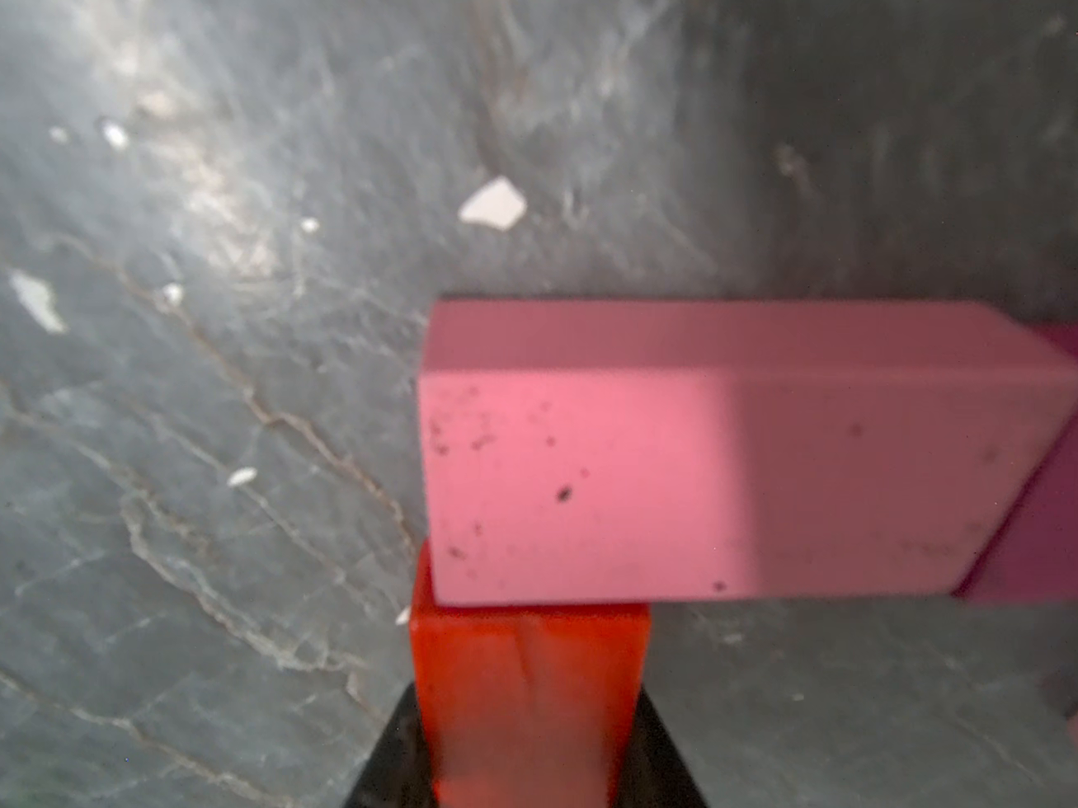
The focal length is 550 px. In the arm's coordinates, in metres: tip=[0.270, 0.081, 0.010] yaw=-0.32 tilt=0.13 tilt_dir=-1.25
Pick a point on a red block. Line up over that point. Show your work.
Red block: at (522, 755)
Where the gripper would land: (533, 709)
Error right in the picture ~ -0.002 m
Error up in the picture ~ 0.010 m (measured parallel to the ground, though from here the point appears below the landing spot)
Picture right, in the arm's axes = (cos(yaw), sin(yaw)) = (cos(-0.32), sin(-0.32)) = (0.949, -0.315)
Picture up, in the arm's axes = (-sin(yaw), cos(yaw)) = (0.315, 0.949)
Move = error right * picture right + error up * picture up = -0.002 * (0.949, -0.315) + 0.010 * (0.315, 0.949) = (0.001, 0.010) m
Target = tip + move = (0.270, 0.081) + (0.001, 0.010) = (0.271, 0.091) m
Length of the move = sqrt(0.001**2 + 0.010**2) = 0.010 m
Lined up to begin with (within 0.02 m)? 0.010 < 0.02, so yes
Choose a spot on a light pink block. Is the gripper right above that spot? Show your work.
Light pink block: at (708, 455)
Where the gripper would land: (533, 709)
Error right in the picture ~ 0.016 m
Error up in the picture ~ 0.061 m
Picture right, in the arm's axes = (cos(yaw), sin(yaw)) = (cos(-0.32), sin(-0.32)) = (0.949, -0.315)
Picture up, in the arm's axes = (-sin(yaw), cos(yaw)) = (0.315, 0.949)
Move = error right * picture right + error up * picture up = 0.016 * (0.949, -0.315) + 0.061 * (0.315, 0.949) = (0.034, 0.053) m
Target = tip + move = (0.270, 0.081) + (0.034, 0.053) = (0.304, 0.134) m
Length of the move = sqrt(0.034**2 + 0.053**2) = 0.063 m
Lined up (within 0.02 m)? 0.063 >= 0.02, so no
